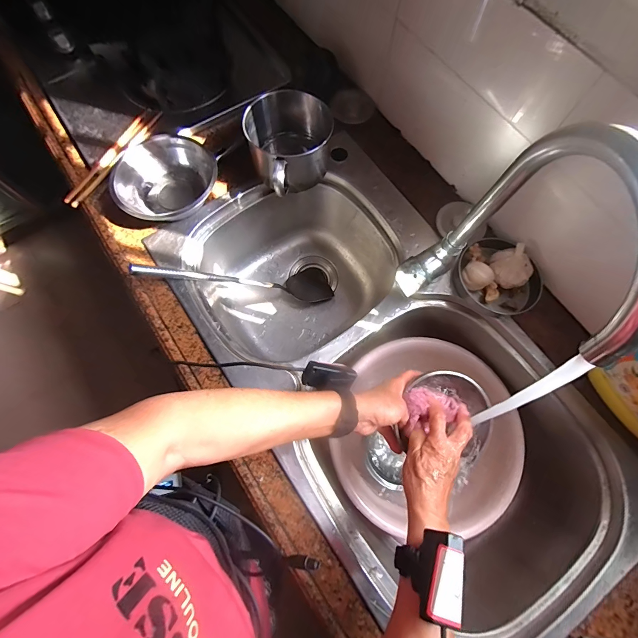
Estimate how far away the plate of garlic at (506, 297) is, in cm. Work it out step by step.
Opposite edges: (459, 256), (540, 298)
Actual span ≈ 14.2 cm
Span in pixels = √((540 - 459)² + (298 - 256)²) = 91 px
Focal length ≈ 330 px
Distance = focal length × actual span / span in pixels = 330 × 14.2 / 91 = 51.5 cm
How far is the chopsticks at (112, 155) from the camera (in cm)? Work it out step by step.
Opposite edges: (160, 110), (73, 208)
Actual span ≈ 22.7 cm
Span in pixels = √((160 - 73)² + (208 - 110)²) = 131 px
Distance = focal length × actual span / span in pixels = 330 × 22.7 / 131 = 57.2 cm
